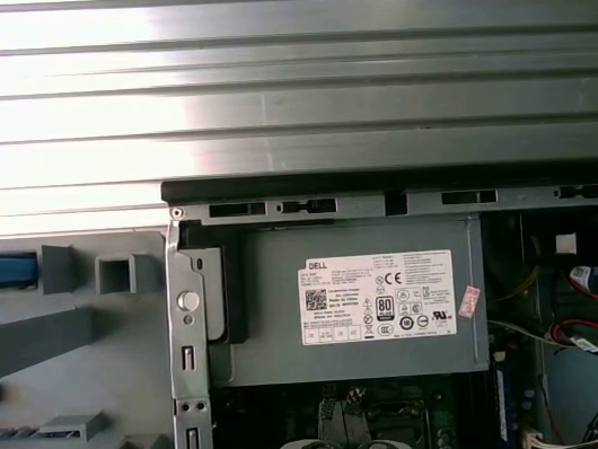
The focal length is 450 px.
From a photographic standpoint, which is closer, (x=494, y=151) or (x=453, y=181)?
(x=453, y=181)

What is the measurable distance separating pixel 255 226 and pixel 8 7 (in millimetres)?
347

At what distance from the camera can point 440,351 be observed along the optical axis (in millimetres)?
217

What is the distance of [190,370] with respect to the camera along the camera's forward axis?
20.6cm

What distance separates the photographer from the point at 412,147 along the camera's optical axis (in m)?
0.385

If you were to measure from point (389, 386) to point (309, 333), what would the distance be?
0.169m

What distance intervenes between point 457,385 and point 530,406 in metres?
0.060

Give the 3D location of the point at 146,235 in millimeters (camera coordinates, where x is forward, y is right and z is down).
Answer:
(379, -128, 9)

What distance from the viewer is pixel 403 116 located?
15.24 inches

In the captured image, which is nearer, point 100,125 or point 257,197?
point 257,197

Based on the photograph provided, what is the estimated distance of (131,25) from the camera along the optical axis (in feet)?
1.300

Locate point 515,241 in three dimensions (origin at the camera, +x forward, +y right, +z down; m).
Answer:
(0.367, 0.182, 0.015)

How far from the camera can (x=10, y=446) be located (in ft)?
1.198

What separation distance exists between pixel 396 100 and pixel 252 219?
9.07 inches

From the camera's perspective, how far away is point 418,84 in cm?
38.9

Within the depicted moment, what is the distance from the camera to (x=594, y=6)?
0.392 meters

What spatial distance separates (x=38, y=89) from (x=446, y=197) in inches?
14.17

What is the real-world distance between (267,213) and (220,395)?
91 millimetres

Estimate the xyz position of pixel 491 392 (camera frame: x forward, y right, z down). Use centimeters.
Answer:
(34.1, 15.3, 13.3)

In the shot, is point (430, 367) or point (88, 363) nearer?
point (430, 367)

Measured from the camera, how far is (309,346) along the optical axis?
0.218 metres
